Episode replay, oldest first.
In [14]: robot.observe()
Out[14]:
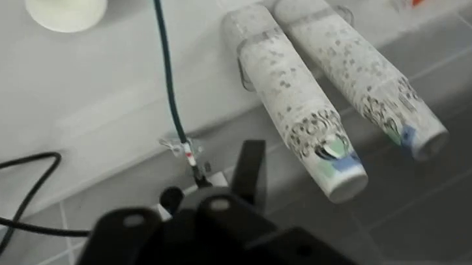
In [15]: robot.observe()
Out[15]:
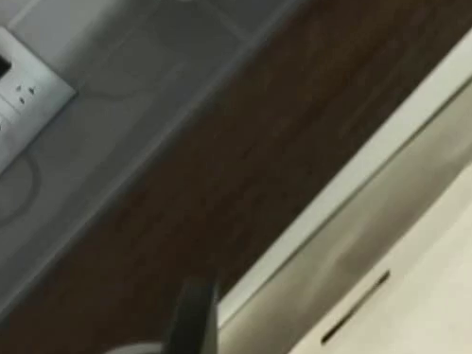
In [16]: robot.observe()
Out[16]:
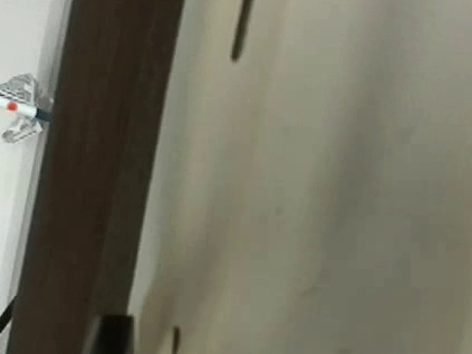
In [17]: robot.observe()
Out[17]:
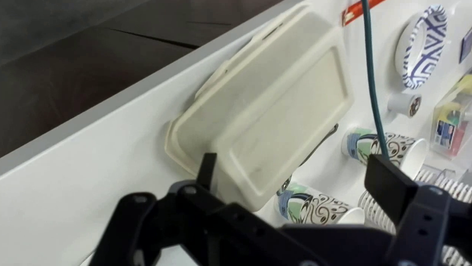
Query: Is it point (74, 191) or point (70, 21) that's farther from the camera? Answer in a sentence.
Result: Point (70, 21) is further.
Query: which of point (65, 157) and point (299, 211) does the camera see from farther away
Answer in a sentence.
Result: Point (299, 211), it's more distant.
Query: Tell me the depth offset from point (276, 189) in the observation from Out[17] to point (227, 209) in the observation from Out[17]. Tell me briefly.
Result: Just about -0.211 meters.
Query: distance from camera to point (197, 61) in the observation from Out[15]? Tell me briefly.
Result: Around 0.662 meters.
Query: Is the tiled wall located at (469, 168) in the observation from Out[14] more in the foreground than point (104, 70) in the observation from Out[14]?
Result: Yep
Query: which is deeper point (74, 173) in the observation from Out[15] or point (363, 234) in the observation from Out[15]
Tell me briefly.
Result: Point (74, 173) in the observation from Out[15], I'd say.
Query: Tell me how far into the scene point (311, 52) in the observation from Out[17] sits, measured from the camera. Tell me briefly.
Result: 0.277 meters from the camera.
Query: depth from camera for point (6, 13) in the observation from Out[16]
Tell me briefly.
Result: 0.877 meters.
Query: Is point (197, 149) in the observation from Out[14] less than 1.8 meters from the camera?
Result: Yep
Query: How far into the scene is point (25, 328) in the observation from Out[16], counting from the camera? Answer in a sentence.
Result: It's roughly 0.244 meters from the lens.
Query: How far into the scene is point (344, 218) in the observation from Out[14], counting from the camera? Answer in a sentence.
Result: It's roughly 0.714 meters from the lens.
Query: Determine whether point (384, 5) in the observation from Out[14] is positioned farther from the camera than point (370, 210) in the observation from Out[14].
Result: Yep
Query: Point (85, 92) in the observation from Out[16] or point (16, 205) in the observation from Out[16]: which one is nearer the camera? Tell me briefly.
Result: Point (85, 92) in the observation from Out[16], it seems.
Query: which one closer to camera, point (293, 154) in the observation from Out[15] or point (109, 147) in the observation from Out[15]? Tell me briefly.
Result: Closer: point (293, 154) in the observation from Out[15]
